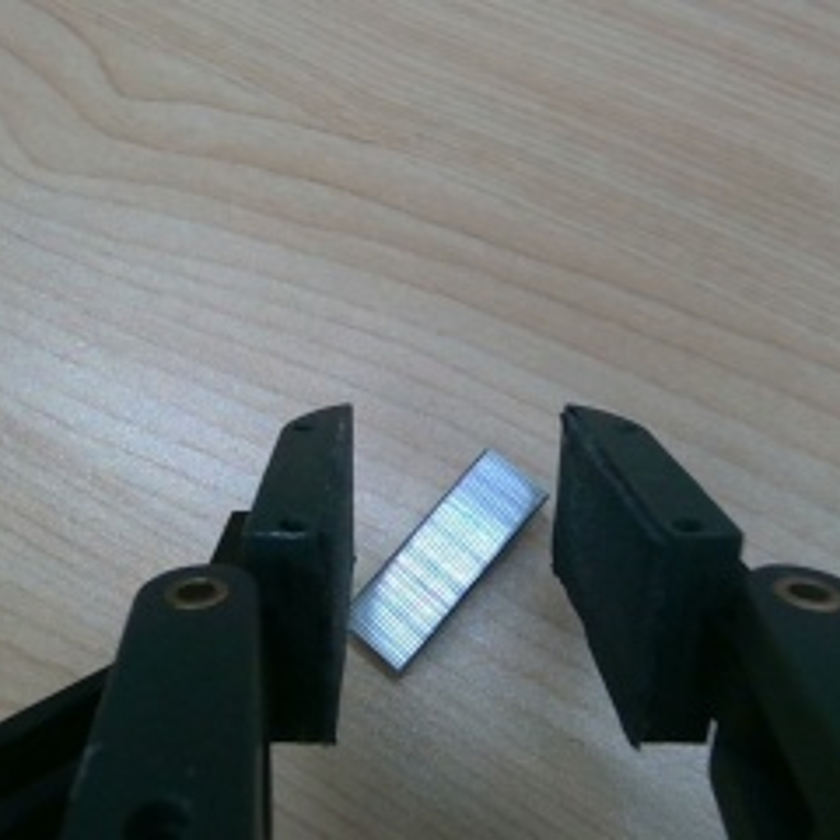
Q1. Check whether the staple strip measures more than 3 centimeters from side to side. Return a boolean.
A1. False

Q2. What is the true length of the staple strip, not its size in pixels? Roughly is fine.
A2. Roughly 4 centimeters.

